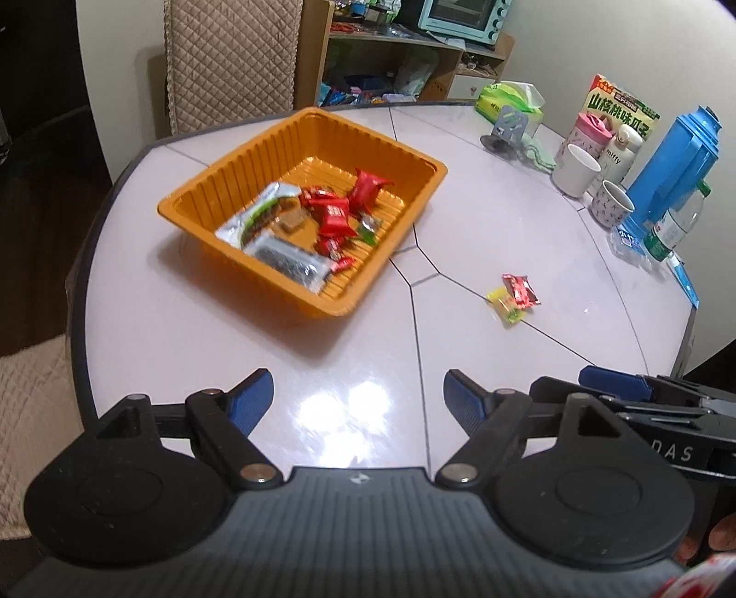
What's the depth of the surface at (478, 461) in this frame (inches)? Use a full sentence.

In camera coordinates, the surface at (478, 461) has a depth of 2.5 inches.

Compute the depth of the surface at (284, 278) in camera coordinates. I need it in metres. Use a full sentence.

Looking through the camera, the surface at (284, 278) is about 0.265 metres away.

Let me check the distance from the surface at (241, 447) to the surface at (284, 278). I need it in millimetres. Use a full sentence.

The real-world distance between the surface at (241, 447) and the surface at (284, 278) is approximately 205 millimetres.

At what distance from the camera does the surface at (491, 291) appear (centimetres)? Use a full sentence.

The estimated depth of the surface at (491, 291) from the camera is 39.2 centimetres.

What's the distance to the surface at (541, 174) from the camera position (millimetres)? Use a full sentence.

Along the camera's viewing axis, the surface at (541, 174) is 615 millimetres out.

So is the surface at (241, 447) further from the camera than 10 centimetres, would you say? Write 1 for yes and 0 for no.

0

